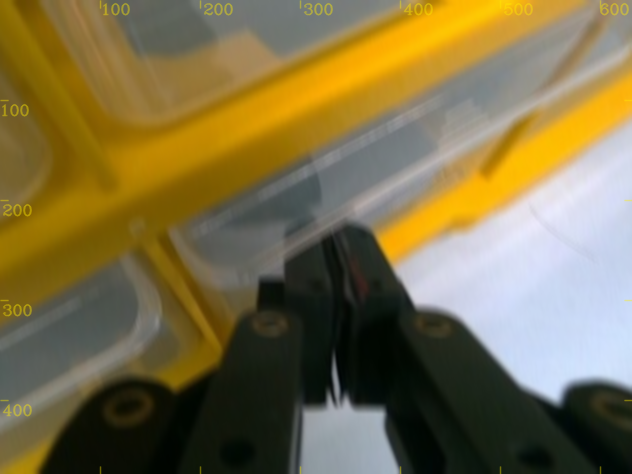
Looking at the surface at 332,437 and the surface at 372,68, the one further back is the surface at 332,437.
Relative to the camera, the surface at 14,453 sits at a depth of 10.5 centimeters.
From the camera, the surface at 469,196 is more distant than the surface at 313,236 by 7.3 centimeters.
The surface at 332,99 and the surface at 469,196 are 12.0 centimeters apart.
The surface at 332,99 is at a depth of 6.4 centimeters.
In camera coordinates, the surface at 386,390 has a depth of 8.0 centimeters.
